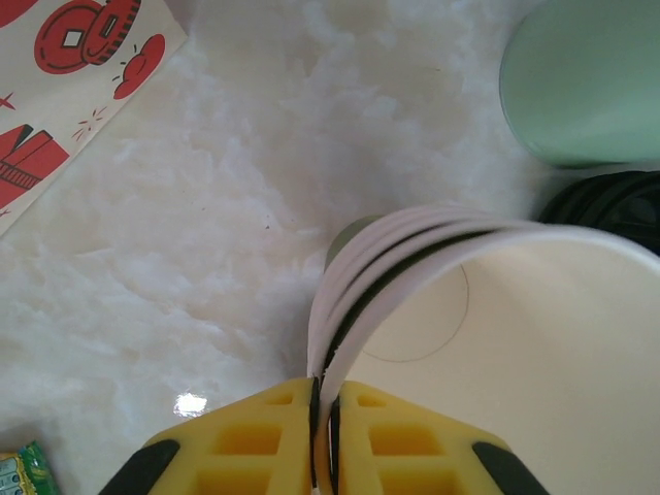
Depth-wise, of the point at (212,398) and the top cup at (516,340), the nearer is the top cup at (516,340).
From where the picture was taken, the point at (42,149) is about 19.8 centimeters away.
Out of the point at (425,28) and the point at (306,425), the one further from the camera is the point at (425,28).
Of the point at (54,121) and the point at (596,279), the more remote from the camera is the point at (54,121).
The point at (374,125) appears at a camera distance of 24.3 centimeters.
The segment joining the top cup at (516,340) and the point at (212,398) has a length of 19.6 centimeters.
